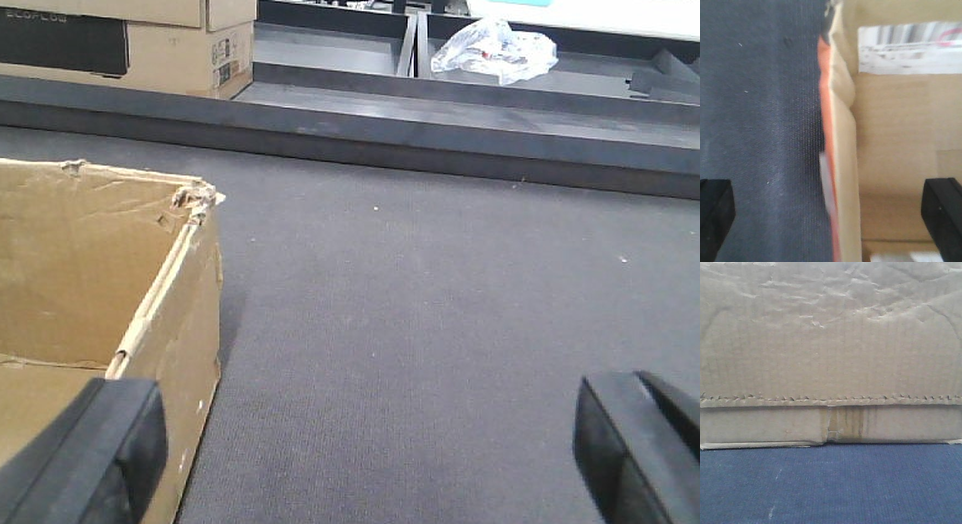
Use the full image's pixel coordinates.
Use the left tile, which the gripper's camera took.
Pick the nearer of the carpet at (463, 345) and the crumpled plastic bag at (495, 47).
the carpet

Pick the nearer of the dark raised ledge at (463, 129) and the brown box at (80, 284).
the brown box

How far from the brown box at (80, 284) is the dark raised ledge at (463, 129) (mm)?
543mm

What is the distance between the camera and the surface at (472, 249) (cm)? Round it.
72cm

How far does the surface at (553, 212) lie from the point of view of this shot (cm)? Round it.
81cm

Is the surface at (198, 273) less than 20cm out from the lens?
no

